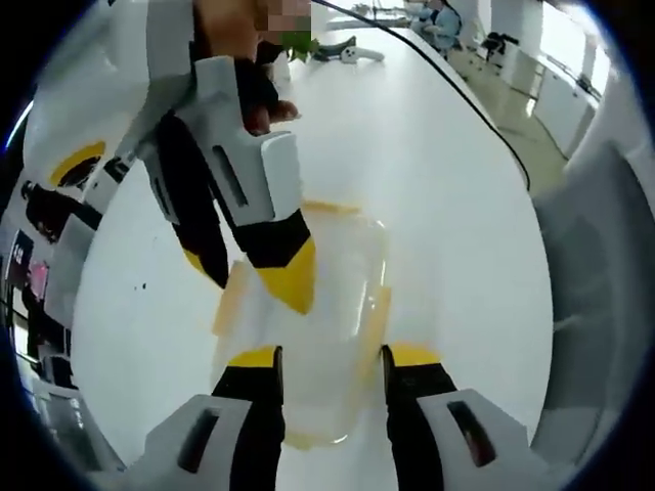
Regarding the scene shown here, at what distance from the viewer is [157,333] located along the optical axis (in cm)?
22.1

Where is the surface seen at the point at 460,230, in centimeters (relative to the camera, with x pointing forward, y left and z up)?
(21.4, -14.3, 1.8)

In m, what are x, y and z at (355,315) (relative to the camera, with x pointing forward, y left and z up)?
(0.198, -0.021, -0.065)

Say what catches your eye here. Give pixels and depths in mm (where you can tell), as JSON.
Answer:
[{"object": "clear container", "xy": [307, 338]}, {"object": "white tabletop", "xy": [450, 205], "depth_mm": 229}]

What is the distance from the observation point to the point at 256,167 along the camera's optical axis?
0.222 feet

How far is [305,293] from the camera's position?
0.381 feet

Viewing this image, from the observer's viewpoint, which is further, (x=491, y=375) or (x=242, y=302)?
(x=242, y=302)

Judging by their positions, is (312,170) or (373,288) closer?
(373,288)

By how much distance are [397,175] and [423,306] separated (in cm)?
16.5

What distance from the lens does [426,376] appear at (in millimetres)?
69

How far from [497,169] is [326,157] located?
0.859 ft

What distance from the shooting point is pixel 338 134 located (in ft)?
1.049

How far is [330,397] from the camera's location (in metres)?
0.166

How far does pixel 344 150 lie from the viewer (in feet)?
0.978

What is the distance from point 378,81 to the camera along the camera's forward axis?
404mm

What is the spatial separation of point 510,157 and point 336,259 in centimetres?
33.2

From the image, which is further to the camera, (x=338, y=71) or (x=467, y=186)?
(x=338, y=71)

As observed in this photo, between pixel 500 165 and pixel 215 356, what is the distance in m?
0.467
